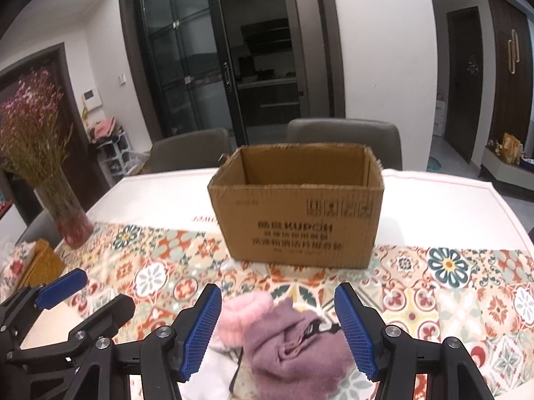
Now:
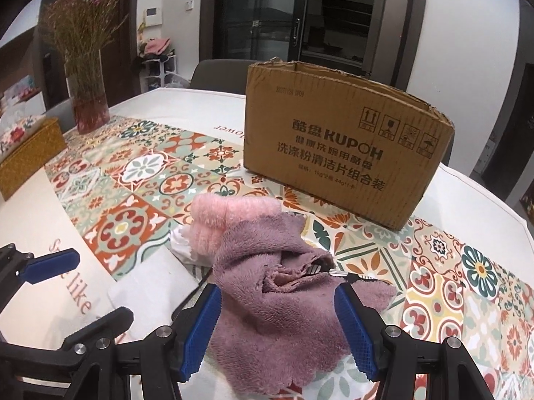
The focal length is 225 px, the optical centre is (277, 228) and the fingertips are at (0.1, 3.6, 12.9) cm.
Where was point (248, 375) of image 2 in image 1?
out of view
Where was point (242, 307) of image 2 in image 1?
[272, 373]
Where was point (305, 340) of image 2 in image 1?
[314, 379]
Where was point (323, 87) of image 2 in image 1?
[270, 194]
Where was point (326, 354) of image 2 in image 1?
[329, 383]
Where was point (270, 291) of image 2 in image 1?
[284, 360]
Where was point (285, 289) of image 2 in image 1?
[292, 356]
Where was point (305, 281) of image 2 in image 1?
[303, 346]
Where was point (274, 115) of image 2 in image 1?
[241, 221]
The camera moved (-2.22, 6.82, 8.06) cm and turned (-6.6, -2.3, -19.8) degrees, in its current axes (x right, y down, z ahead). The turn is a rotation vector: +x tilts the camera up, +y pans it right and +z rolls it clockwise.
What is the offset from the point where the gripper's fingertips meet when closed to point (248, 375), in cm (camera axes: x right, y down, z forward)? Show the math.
Same point in image 1: out of view, so can't triangulate
Depth ≈ 12.2 cm
Right of the camera ≈ -1.9 cm
Down from the camera ≈ 9.5 cm
From the fingertips = (right, down, depth) − fingertips = (-1.9, 9.5, 12.2) − (0.1, 3.6, 12.9) = (-2.0, 5.9, -0.7) cm
Between the fingers? no
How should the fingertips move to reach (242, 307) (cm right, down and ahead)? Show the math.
Same point in image 1: (272, 373)
Lens distortion: too large to triangulate
Depth ≈ 13.7 cm
Right of the camera ≈ -2.3 cm
Down from the camera ≈ 5.1 cm
From the fingertips = (right, down, depth) − fingertips = (-2.3, 5.1, 13.7) − (0.1, 3.6, 12.9) = (-2.4, 1.5, 0.8) cm
Between the fingers? maybe
